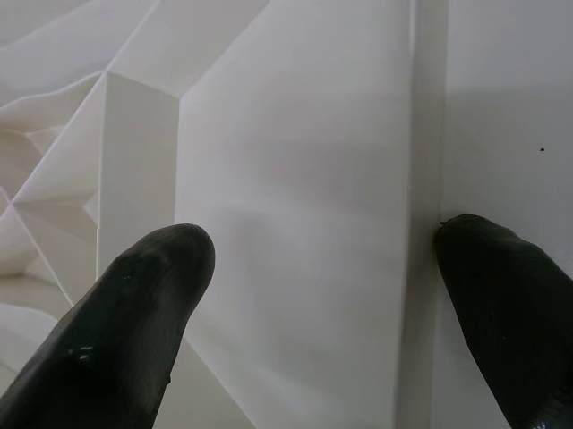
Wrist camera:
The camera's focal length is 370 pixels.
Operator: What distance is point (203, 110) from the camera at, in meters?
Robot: 0.158 meters.
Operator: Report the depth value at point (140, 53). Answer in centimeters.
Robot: 14.0 centimeters from the camera.
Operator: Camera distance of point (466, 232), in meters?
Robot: Estimated at 0.085 meters.
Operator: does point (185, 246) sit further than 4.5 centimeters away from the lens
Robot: yes
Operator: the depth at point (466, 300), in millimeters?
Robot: 82 millimeters, roughly.
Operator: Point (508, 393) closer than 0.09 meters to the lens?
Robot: yes
